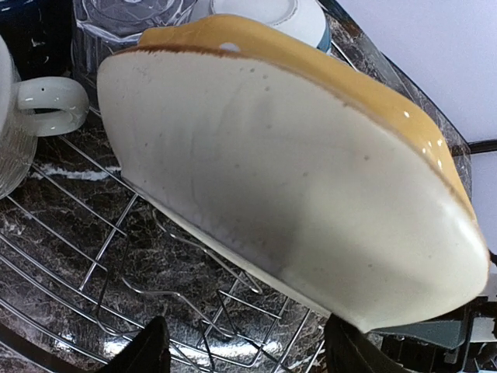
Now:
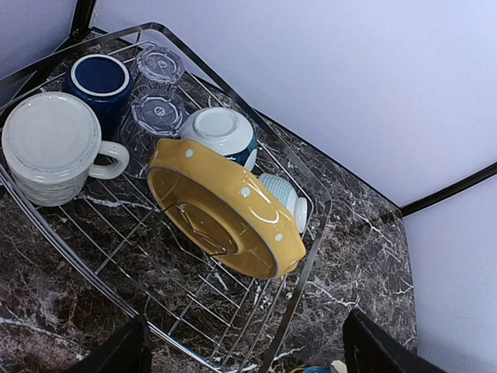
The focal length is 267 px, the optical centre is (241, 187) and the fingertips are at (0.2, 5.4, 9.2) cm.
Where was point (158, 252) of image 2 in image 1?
[176, 241]
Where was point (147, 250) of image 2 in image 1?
[158, 241]
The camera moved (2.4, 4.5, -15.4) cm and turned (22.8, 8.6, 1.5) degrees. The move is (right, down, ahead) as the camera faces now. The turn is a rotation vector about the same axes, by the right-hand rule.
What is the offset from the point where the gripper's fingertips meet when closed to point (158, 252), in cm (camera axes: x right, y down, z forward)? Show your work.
Match in image 1: (176, 241)
Lens distortion: small
Without the rotation = (176, 241) rotated by (-22.8, -8.6, -1.5) degrees = (117, 379)
Parallax in y = 379 − 252 = 127 px
Pixels from centre = 379 − 187 = 192 px
Depth = (focal length × move down − pixels from centre × move ahead) / parallax = (267 × 4.5 − 192 × (-15.4)) / 127 = (1201.5 − (-2956.8)) / 127 = 4158.3 / 127 = 32.7 cm
Right of the camera ≈ -10.8 cm
Down from the camera ≈ 8.4 cm
From the fingertips = (right, down, depth) − fingertips = (-10.8, 8.4, 32.7) − (0.2, 5.4, 9.2) = (-11.0, 3.0, 23.5) cm
Between the fingers? no
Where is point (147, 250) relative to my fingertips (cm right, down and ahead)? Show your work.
Match in image 1: (158, 241)
Lens distortion: small
Without the rotation = (158, 241) rotated by (-22.8, -8.6, -1.5) degrees = (93, 382)
Parallax in y = 382 − 250 = 132 px
Pixels from centre = 382 − 187 = 195 px
Depth = (focal length × move down − pixels from centre × move ahead) / parallax = (267 × 4.5 − 195 × (-15.4)) / 132 = (1201.5 − (-3003)) / 132 = 4204.5 / 132 = 31.9 cm
Right of the camera ≈ -12.0 cm
Down from the camera ≈ 8.0 cm
From the fingertips = (right, down, depth) − fingertips = (-12.0, 8.0, 31.9) − (0.2, 5.4, 9.2) = (-12.2, 2.6, 22.7) cm
Between the fingers? no
